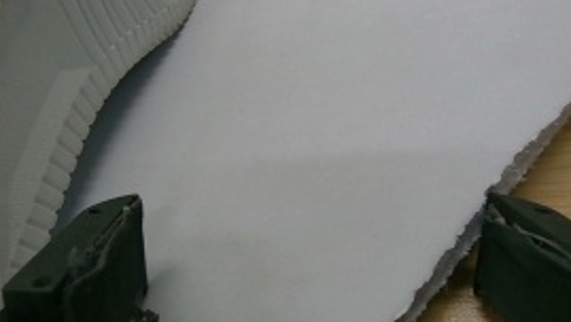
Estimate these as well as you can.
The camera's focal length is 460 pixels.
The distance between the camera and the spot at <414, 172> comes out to 0.11 meters.
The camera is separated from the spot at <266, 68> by 0.15 meters.
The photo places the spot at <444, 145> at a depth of 0.11 meters.
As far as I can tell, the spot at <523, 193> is 0.12 meters from the camera.
